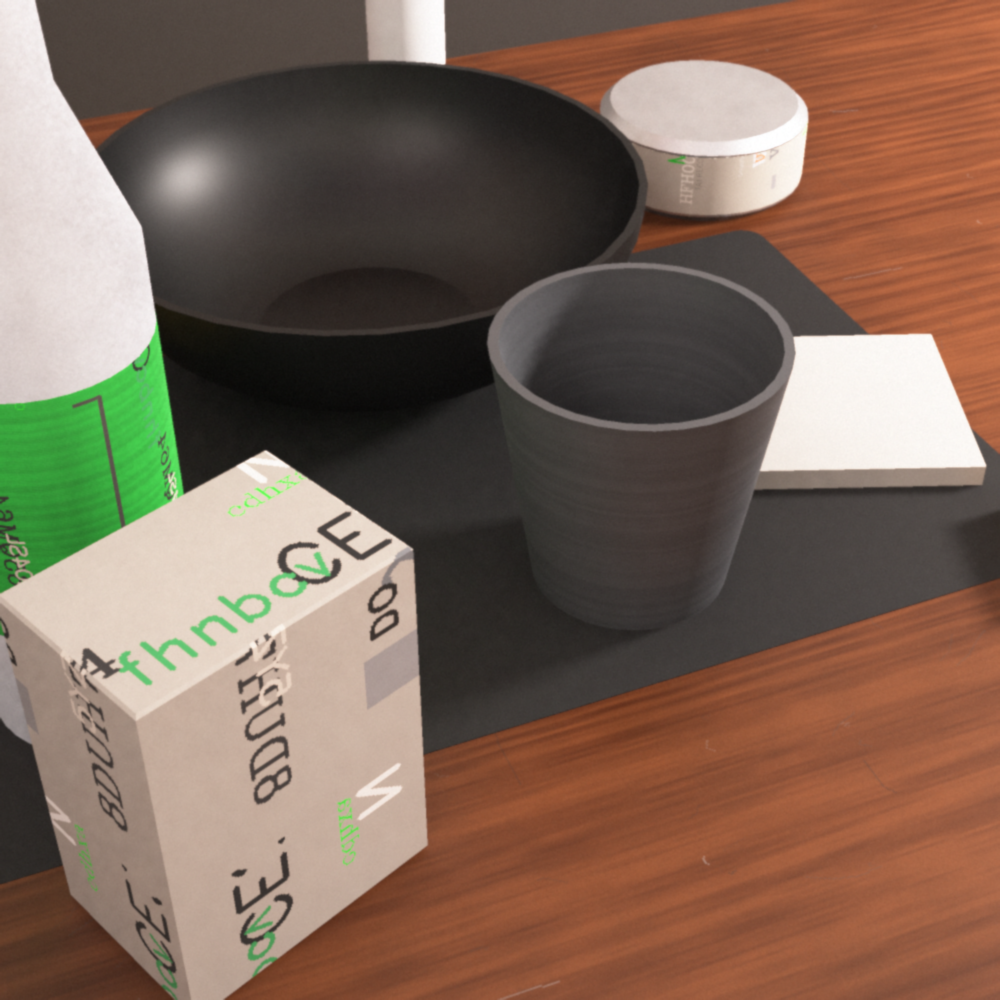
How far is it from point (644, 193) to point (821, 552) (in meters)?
0.140

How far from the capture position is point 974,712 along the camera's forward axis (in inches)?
18.21

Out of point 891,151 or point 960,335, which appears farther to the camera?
point 891,151

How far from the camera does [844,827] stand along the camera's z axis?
43.1 centimetres

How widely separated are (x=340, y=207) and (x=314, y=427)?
127 mm

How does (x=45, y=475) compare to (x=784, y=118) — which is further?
(x=784, y=118)

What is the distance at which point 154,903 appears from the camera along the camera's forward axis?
36.8cm

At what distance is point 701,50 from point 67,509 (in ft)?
1.664

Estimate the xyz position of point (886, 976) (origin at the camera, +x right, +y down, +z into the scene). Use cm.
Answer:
(9.1, 11.2, 39.5)

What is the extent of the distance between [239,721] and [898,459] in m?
0.272

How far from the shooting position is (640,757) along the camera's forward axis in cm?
45.0

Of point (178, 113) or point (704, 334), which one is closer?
point (704, 334)

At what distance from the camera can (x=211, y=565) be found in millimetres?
359

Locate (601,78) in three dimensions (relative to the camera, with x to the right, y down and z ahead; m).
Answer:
(0.048, -0.198, 0.787)

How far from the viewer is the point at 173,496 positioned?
42.8 centimetres

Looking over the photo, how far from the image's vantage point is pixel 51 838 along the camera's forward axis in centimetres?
42.9

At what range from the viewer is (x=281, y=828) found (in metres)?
0.376
